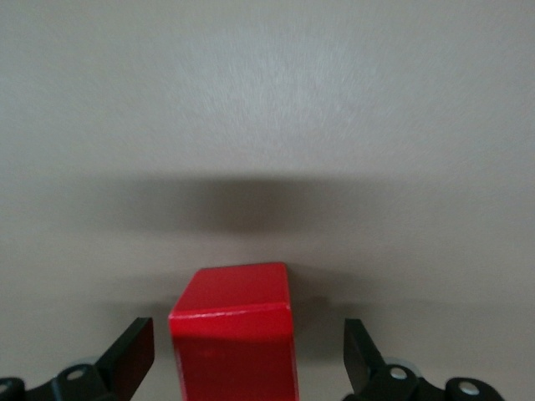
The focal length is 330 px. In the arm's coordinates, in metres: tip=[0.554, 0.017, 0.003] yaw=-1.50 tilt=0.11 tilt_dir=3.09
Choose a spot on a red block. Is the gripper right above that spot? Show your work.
Red block: at (231, 326)
Where the gripper would land: (249, 326)
Gap right in the image ≈ -0.005 m
Gap up in the image ≈ 0.020 m
Image right, in the arm's axes = (cos(yaw), sin(yaw)) = (cos(-1.50), sin(-1.50)) = (0.071, -0.997)
Image up, in the arm's axes = (-sin(yaw), cos(yaw)) = (0.997, 0.071)
Move = gap right · image right + gap up · image up = -0.005 · (0.071, -0.997) + 0.020 · (0.997, 0.071) = (0.020, 0.006) m
Goal = tip + move = (0.554, 0.017) + (0.020, 0.006) = (0.574, 0.023) m
Length of the move = √(0.020² + 0.006²) = 0.021 m
Lined up (within 0.02 m)? 0.021 ≥ 0.02, so no
